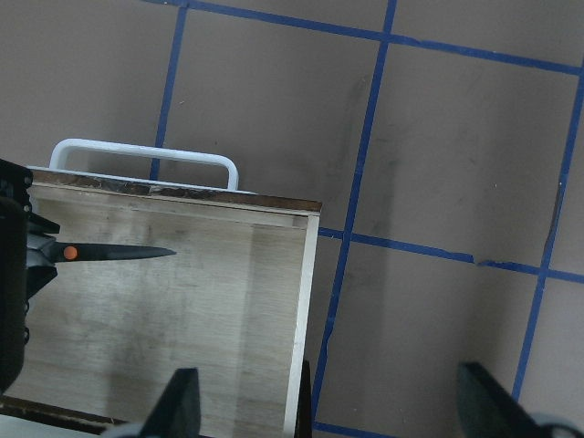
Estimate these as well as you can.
Question: Do we move right or left to line up with the white handle at x=61, y=151? Reply in plain English.
Answer: Relative to the end effector, the white handle at x=61, y=151 falls on the left.

Question: Homework: given the wrist camera view, must the robot's hand move up or down to point directly at the white handle at x=61, y=151? Reply in plain English.
Answer: In the camera picture, the jaws need to travel toward the white handle at x=61, y=151 by going up.

Question: Along the gripper's pointing direction, would the white handle at x=61, y=151 lie beyond a 520 mm advance? Yes or no?
Answer: No.

